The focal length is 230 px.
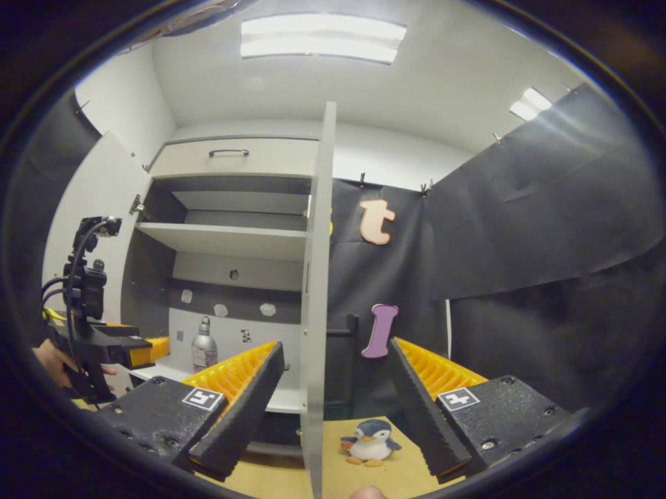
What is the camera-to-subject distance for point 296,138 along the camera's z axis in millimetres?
567

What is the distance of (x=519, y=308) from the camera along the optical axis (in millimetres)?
533

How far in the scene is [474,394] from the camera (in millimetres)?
56

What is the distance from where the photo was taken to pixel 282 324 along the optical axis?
611mm

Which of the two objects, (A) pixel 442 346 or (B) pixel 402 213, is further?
(B) pixel 402 213

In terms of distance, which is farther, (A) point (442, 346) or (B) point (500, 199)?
(A) point (442, 346)

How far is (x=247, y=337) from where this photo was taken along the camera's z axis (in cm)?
57.9

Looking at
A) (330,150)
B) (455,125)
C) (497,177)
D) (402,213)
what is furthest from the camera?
(455,125)

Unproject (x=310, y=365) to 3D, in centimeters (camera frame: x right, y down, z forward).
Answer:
(-1.9, 11.0, 16.0)

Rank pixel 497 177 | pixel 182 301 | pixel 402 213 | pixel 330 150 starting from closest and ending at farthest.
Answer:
pixel 330 150 < pixel 182 301 < pixel 497 177 < pixel 402 213

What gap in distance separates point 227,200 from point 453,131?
1.97 meters

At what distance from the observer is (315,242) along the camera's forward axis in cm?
19.4

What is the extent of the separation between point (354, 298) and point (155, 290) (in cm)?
78.2

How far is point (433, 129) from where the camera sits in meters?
1.54

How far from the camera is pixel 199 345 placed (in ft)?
1.12

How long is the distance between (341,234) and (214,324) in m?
0.72

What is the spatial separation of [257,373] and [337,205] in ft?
3.54

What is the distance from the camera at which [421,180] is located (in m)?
1.36

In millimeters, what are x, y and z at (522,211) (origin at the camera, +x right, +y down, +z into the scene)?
(666, -156, 551)

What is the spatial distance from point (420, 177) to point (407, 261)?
75.6cm

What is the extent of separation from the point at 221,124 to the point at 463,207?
1910mm

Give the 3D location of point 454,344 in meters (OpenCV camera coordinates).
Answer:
(0.540, 0.481, 0.793)
